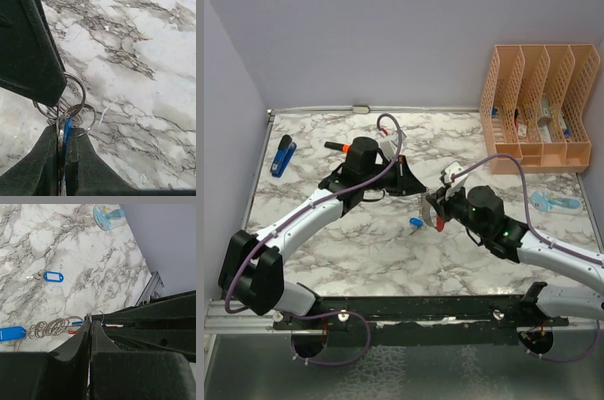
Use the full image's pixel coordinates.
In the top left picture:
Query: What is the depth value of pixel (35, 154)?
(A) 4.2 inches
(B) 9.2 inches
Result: (A) 4.2 inches
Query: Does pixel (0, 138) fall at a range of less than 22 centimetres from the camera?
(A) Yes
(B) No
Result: (B) No
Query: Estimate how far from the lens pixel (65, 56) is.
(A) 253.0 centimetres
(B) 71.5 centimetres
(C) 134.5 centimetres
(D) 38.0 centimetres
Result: (D) 38.0 centimetres
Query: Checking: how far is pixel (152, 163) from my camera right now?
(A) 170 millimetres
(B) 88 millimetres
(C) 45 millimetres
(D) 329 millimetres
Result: (D) 329 millimetres
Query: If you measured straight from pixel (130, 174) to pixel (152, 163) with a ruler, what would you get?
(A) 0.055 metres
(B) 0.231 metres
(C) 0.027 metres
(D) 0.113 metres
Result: (C) 0.027 metres
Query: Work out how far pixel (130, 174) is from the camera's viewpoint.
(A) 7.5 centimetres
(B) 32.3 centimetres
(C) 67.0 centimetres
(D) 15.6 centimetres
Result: (B) 32.3 centimetres
